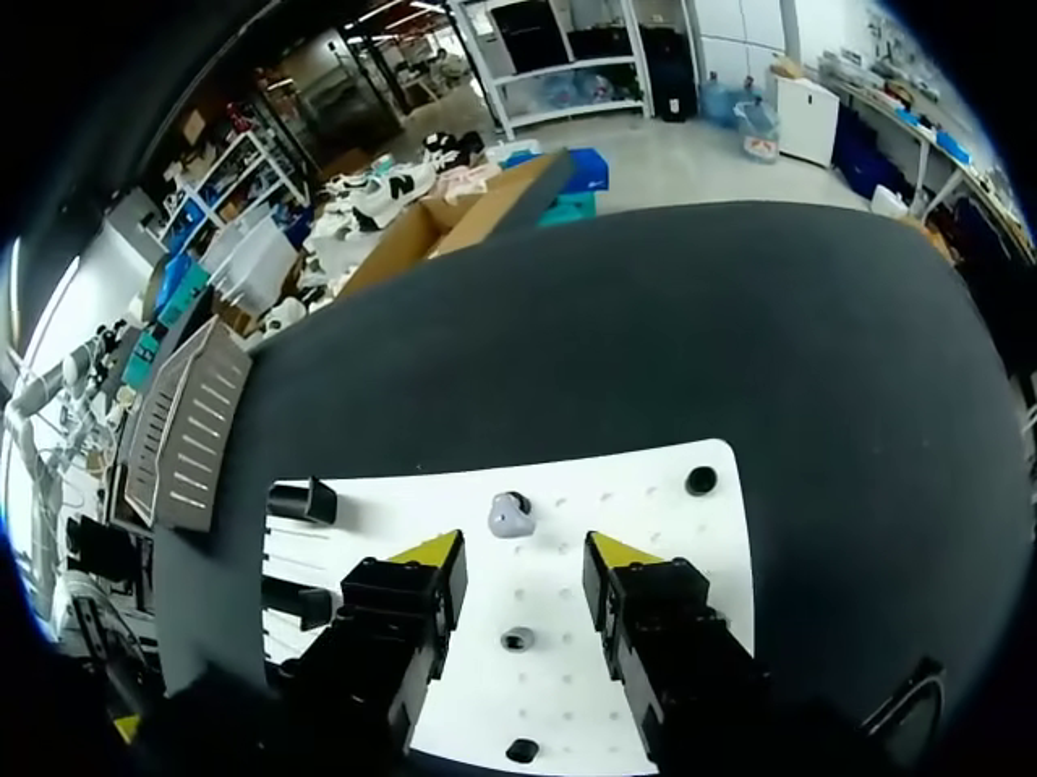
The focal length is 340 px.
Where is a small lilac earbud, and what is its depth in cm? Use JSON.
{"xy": [514, 515], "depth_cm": 11.7}
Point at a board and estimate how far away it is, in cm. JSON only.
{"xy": [648, 518], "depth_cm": 13.1}
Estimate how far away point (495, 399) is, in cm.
18.7
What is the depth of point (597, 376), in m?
0.175
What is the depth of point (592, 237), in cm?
22.6
